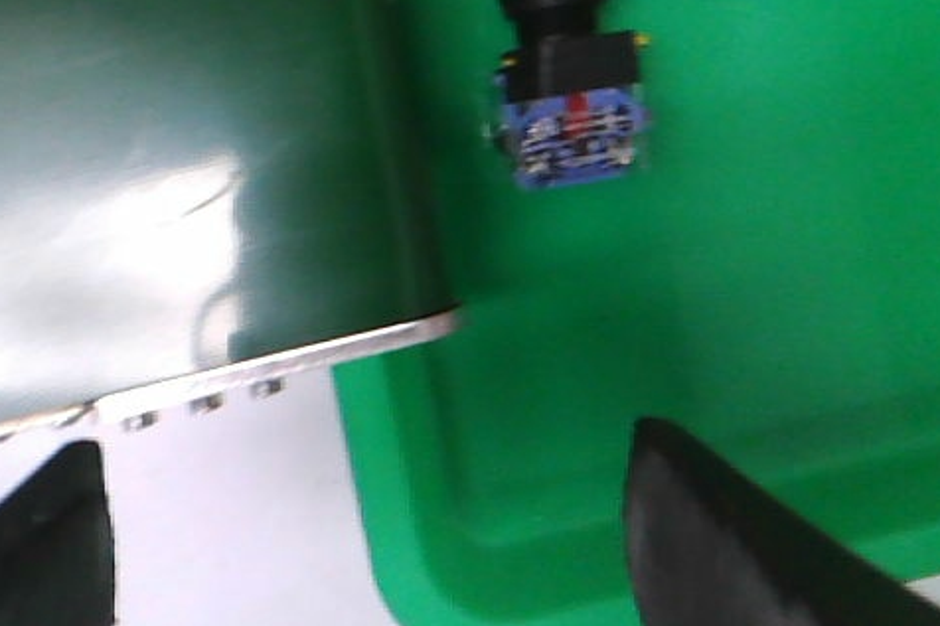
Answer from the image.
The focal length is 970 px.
Would you say the green tray near [783, 291] is left or right of the gripper?
right
Determine if the end effector, advanced 0.3 metres along its pointing direction, would still be short of the green tray near [783, 291]. Return a boolean.
False
